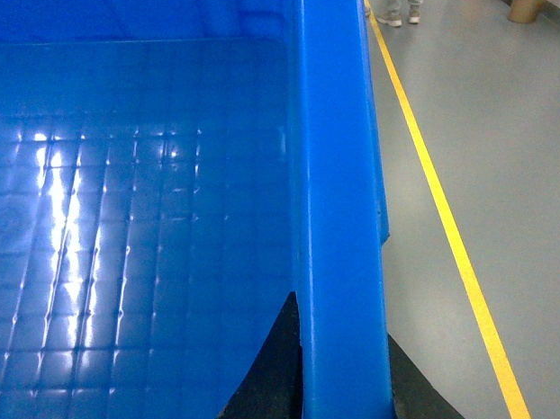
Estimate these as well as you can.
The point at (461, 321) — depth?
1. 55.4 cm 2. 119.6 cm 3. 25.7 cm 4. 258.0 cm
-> 2.
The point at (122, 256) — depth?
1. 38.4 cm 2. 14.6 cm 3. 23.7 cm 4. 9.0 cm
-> 3.
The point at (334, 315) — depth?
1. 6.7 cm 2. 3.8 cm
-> 1.
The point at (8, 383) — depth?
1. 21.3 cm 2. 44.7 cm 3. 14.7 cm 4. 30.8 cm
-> 1.
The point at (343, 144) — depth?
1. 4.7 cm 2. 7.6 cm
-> 2.
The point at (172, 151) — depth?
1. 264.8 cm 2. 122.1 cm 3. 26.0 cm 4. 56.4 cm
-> 3.
